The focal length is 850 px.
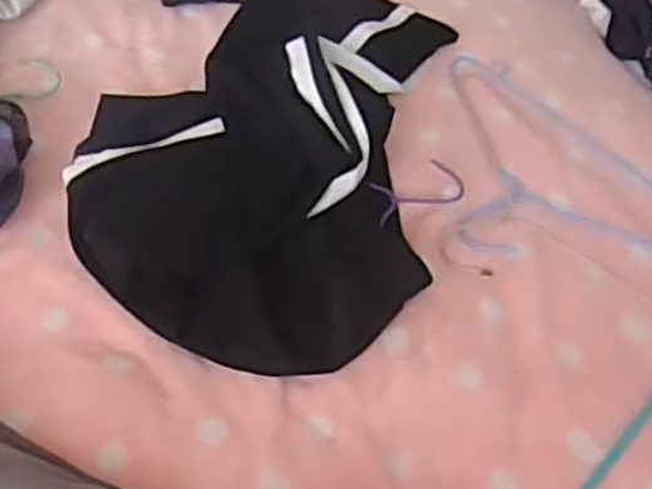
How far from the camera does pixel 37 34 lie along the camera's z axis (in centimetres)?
91.7

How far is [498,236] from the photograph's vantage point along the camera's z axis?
0.807 meters

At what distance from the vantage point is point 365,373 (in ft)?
2.225

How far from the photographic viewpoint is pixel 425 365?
68.5cm

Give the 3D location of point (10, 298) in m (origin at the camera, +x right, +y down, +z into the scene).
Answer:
(-0.260, 0.045, 0.678)

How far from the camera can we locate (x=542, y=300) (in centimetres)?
76.1

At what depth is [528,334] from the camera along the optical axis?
2.383ft

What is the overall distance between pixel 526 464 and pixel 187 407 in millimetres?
250

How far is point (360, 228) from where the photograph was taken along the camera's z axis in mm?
720

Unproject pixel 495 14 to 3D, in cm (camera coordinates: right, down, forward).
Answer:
(20.9, -28.7, 106.4)

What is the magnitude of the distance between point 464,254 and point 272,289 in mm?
193

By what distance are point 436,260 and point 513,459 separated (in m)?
0.191

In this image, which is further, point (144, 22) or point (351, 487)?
point (144, 22)

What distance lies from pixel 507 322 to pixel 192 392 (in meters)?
0.271

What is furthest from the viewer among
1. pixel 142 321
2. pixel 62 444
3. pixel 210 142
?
pixel 210 142

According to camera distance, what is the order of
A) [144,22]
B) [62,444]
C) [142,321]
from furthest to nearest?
[144,22], [142,321], [62,444]

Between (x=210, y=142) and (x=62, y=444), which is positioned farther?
(x=210, y=142)

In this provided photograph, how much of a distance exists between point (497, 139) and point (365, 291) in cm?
31.1

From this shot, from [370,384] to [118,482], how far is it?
209 mm

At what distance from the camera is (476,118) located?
3.067 feet

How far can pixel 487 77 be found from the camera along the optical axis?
0.978 m

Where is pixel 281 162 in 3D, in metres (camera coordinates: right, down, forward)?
(-0.041, -0.074, 0.754)

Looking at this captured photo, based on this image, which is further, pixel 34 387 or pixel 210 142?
pixel 210 142
